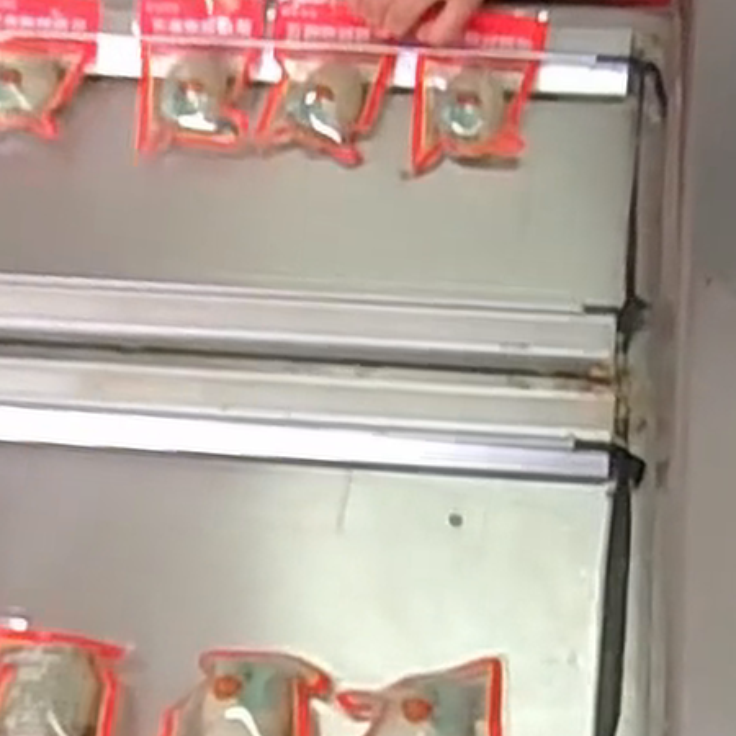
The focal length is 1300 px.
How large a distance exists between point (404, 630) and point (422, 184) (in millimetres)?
346

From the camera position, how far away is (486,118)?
0.903m

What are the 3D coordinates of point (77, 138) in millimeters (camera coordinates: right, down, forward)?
(-219, -175, 1010)

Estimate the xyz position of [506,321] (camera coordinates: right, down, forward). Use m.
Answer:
(0.088, -0.030, 0.822)

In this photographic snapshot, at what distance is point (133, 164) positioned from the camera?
3.281 feet

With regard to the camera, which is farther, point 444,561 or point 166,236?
point 166,236

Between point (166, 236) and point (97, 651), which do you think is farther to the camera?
point (166, 236)

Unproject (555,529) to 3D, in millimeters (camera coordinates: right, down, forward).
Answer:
(111, 95, 764)

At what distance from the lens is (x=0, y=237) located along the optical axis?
1020 millimetres

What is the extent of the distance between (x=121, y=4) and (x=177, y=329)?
28.7 centimetres

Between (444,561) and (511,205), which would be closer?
(444,561)

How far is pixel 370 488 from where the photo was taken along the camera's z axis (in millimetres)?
800

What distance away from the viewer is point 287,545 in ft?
2.614

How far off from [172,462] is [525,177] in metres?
0.320

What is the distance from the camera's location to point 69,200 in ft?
3.327

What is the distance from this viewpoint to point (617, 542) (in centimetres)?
74.6

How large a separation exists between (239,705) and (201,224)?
420 mm

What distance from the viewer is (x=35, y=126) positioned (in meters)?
0.973

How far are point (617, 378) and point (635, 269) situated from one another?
0.082m

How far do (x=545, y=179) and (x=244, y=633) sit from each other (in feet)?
1.274

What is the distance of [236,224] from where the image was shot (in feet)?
3.239
